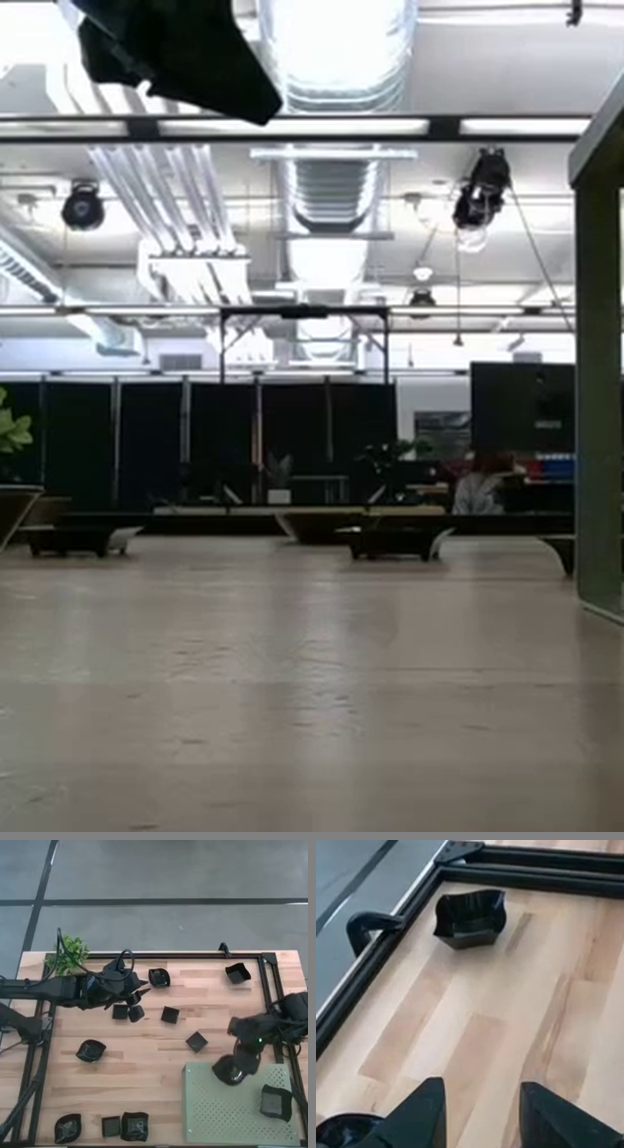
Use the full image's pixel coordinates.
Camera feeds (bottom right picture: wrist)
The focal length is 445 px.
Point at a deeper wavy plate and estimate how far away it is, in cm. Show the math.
Position in the image: (470, 917)
Opposite edges: (437, 921), (505, 916)
Size in the image = sqrt((505 - 437)**2 + (921 - 916)**2) = 68 px
Physical size ~ 8.6 cm
Depth = focal length * physical size / size in the image = 445 * 8.6 / 68 = 56.3 cm
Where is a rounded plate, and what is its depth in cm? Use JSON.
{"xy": [333, 1144], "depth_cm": 39.3}
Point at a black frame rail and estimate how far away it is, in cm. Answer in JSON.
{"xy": [346, 1005], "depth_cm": 52.2}
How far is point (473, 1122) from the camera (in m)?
0.407
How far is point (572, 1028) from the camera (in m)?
0.454
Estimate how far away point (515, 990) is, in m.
0.502
